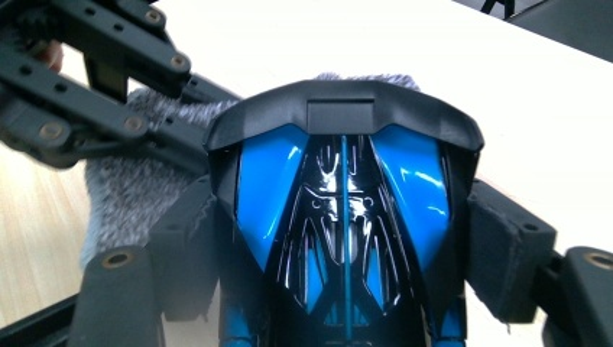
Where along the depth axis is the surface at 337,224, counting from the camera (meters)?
Approximately 0.077 m.

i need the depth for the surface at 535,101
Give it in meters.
Somewhere near 0.273 m.

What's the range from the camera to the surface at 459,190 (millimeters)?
The camera is 77 mm from the surface at 459,190.

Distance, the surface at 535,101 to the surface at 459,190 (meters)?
Close to 0.264 m.

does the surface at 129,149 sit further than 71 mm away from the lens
yes

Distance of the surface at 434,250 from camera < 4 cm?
no

